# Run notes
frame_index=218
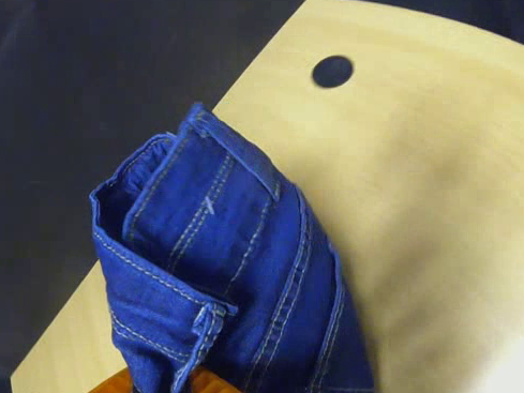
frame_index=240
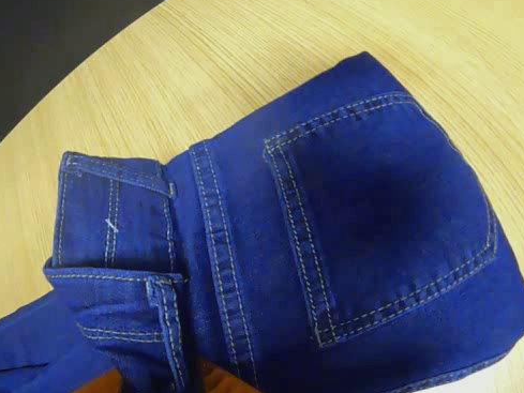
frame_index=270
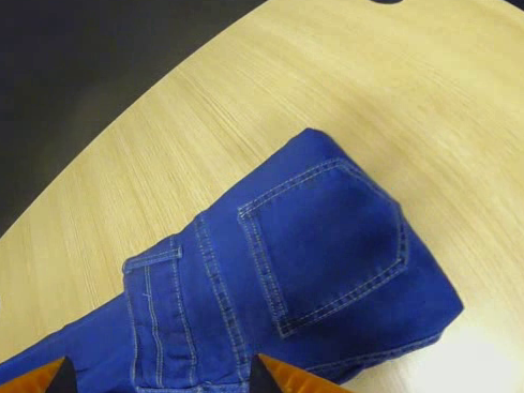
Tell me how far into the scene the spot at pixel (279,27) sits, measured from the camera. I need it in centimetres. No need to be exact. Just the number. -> 44
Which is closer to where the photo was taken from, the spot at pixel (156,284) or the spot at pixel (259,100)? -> spot at pixel (156,284)
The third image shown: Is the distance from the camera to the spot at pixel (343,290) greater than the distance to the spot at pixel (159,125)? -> No.
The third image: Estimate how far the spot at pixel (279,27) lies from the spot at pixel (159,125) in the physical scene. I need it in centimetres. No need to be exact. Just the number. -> 24
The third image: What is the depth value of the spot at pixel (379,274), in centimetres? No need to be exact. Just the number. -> 24
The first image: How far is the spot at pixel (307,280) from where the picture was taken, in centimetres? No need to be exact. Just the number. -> 17
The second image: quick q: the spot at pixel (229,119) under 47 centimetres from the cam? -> Yes.
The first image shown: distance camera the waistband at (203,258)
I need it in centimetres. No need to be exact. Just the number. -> 13
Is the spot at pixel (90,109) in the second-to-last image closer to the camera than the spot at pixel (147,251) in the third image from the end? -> No.
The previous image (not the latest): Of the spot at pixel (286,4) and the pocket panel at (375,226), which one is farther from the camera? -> spot at pixel (286,4)
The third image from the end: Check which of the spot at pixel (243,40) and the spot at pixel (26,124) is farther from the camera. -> spot at pixel (243,40)
